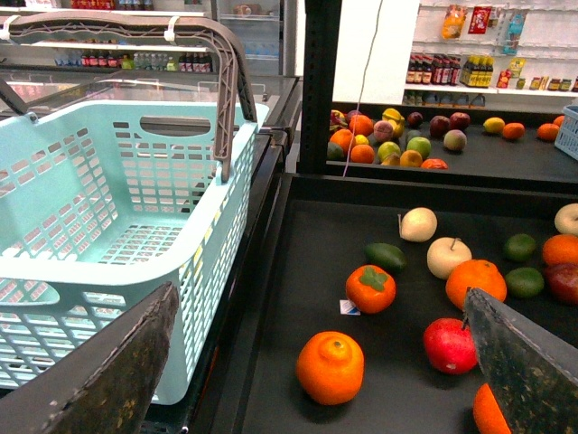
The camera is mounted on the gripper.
Moving the lemon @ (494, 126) away from the photo's centre by pushing: which side is the pusher on, left or right?
left

An arm moving in from the image's left side grabs the first object it reaches horizontally. Which is it, the lemon or the orange @ (330, 362)?
the orange

Would the lens need a longer focus distance for the orange @ (330, 362) than for the lemon?
no

Would a gripper starting at the left edge of the image have less or more risk of hitting the teal basket @ (566, 140) than one at the right edge?
less

